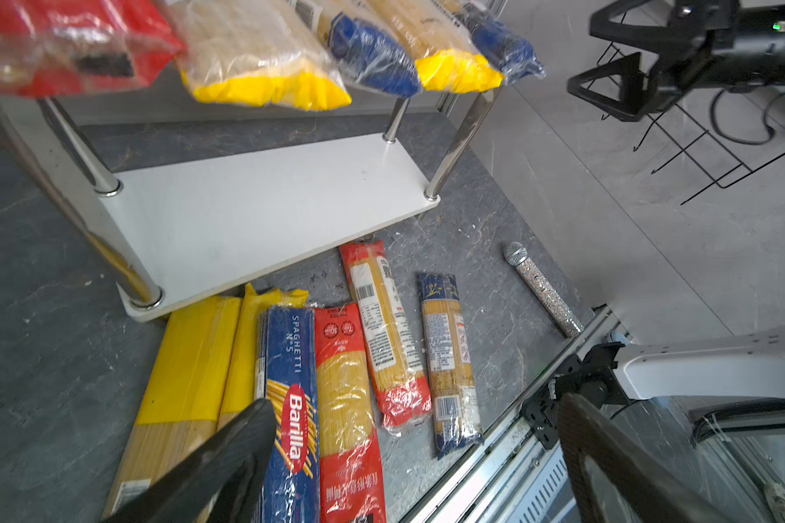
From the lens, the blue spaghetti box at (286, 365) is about 35.4 centimeters away.
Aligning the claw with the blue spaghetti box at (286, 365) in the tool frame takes 15.6 centimeters left and 18.9 centimeters down.
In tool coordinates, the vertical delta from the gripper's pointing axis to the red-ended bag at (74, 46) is 10.2 centimeters up.
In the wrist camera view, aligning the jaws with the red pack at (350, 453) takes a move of 8.1 centimeters left and 28.5 centimeters down.
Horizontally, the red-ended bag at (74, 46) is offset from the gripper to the left.
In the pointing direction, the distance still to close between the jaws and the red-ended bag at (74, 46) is 6.8 centimeters.
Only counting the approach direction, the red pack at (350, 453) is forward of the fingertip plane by 15.7 centimeters.
